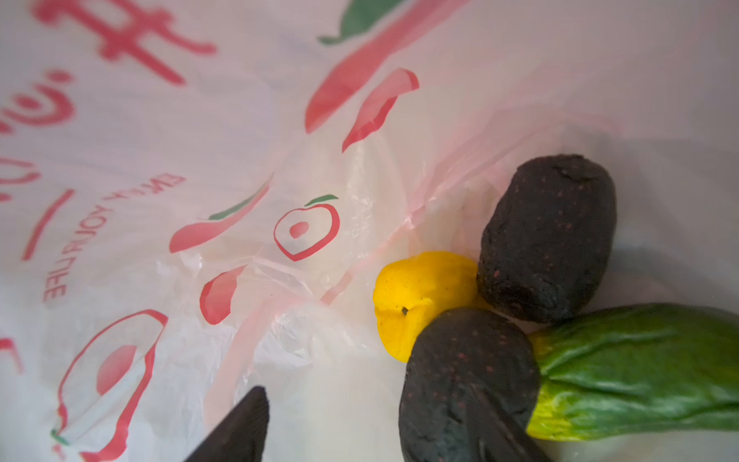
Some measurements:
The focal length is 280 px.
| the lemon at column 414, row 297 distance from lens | 171 mm. |
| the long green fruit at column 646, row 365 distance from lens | 107 mm. |
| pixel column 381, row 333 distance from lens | 195 mm. |
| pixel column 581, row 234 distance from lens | 123 mm. |
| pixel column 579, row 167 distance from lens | 127 mm. |
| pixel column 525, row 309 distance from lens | 138 mm. |
